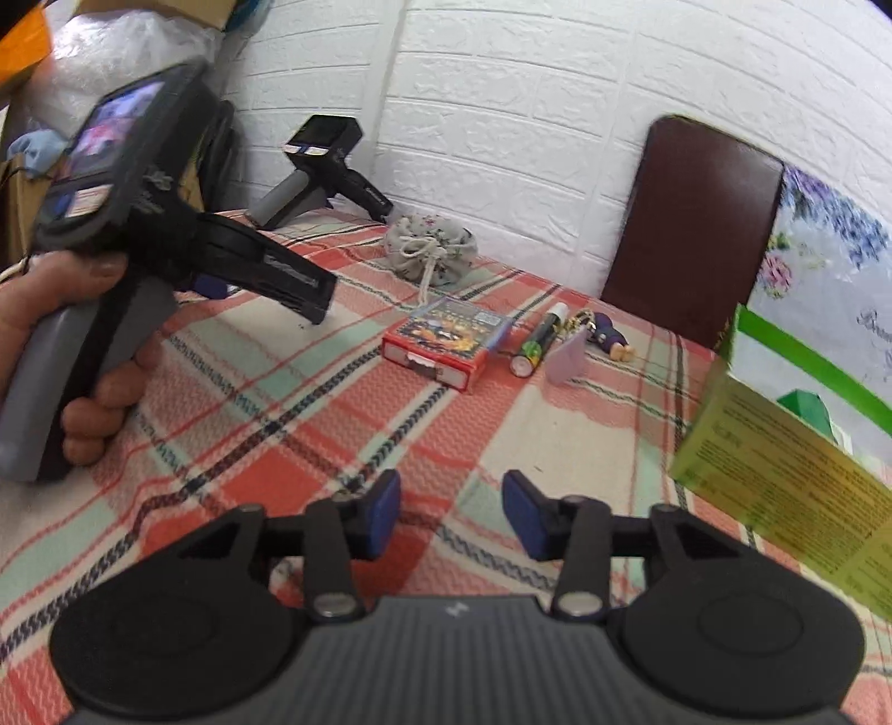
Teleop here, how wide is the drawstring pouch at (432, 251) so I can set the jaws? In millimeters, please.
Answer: 78
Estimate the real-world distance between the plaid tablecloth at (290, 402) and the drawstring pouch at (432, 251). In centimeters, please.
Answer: 18.4
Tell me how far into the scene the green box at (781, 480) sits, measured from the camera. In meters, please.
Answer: 0.157
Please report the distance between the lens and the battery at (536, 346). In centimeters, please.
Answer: 26.6
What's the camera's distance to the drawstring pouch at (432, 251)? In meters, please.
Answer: 0.322
